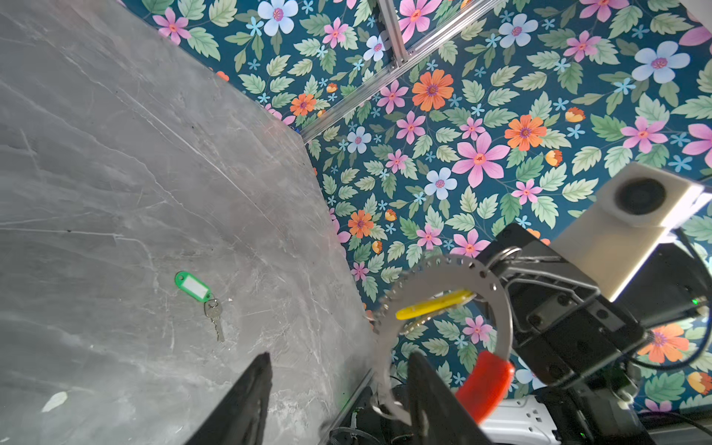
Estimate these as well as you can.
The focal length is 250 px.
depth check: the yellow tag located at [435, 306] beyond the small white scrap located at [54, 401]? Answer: No
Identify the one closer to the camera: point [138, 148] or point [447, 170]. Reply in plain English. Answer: Weighing point [138, 148] against point [447, 170] for camera distance, the nearer is point [138, 148].
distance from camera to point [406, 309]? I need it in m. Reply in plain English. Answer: From the viewpoint of this photo, point [406, 309] is 0.152 meters away.
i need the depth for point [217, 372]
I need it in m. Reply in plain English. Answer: The camera sees point [217, 372] at a depth of 0.296 meters.
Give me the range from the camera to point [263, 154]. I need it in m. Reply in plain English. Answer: The distance from the camera to point [263, 154] is 0.594 meters.
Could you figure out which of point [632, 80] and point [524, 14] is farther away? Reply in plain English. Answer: In this photo, of point [632, 80] and point [524, 14], the more distant one is point [524, 14].
